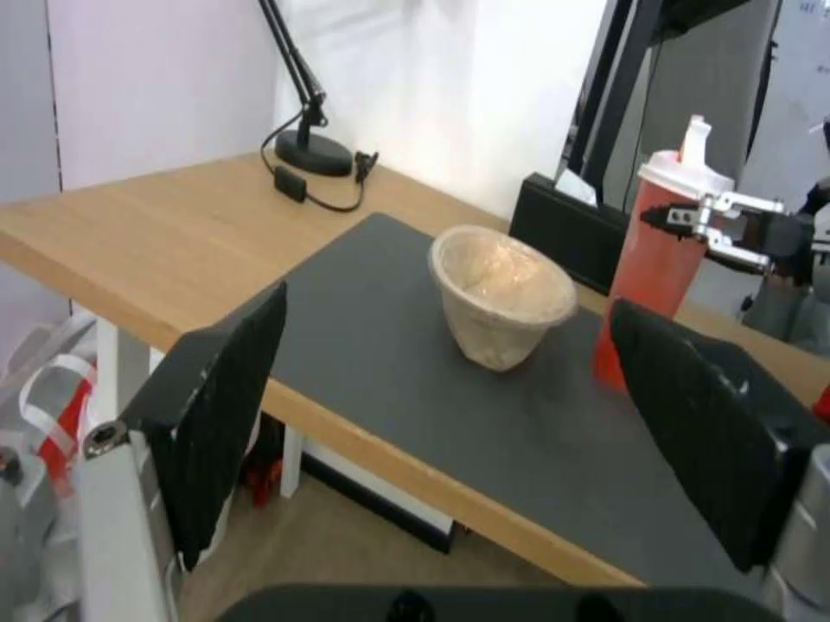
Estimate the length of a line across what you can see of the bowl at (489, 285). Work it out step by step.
Real span ≈ 13.9 cm
Edge pixels: (441, 234), (540, 340)
Apparent span = √((540 − 441)² + (340 − 234)²) = 145 px
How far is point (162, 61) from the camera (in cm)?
88.0
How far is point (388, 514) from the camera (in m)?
1.262
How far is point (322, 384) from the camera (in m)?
0.355
